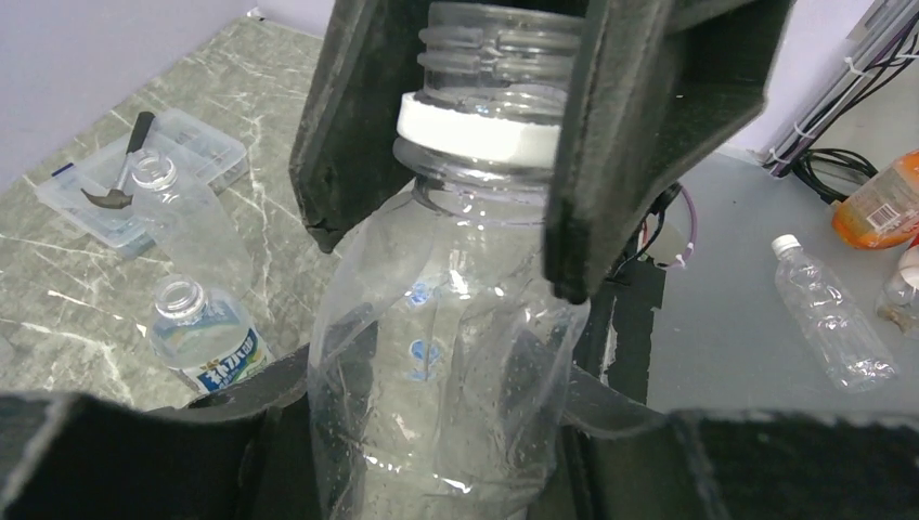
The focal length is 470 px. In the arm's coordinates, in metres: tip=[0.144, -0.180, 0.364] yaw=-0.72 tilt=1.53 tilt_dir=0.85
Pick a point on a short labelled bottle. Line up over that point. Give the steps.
Short labelled bottle: at (208, 346)
Going straight down, the gripper lands at: (412, 510)
Offset right in the image ≈ -0.161 m
Offset up in the image ≈ 0.081 m
Image right, in the arm's axes = (cos(yaw), sin(yaw)) = (cos(-0.72), sin(-0.72)) = (0.752, -0.659)
Image up, in the arm's axes = (-sin(yaw), cos(yaw)) = (0.659, 0.752)
Move = offset right × image right + offset up × image up = -0.161 × (0.752, -0.659) + 0.081 × (0.659, 0.752) = (-0.068, 0.167) m
New position = tip + move = (0.144, -0.180) + (-0.068, 0.167) = (0.076, -0.013) m
Length of the move = √((-0.068)² + 0.167²) = 0.180 m
Lined up already (within 0.02 m)? 0.180 ≥ 0.02, so no
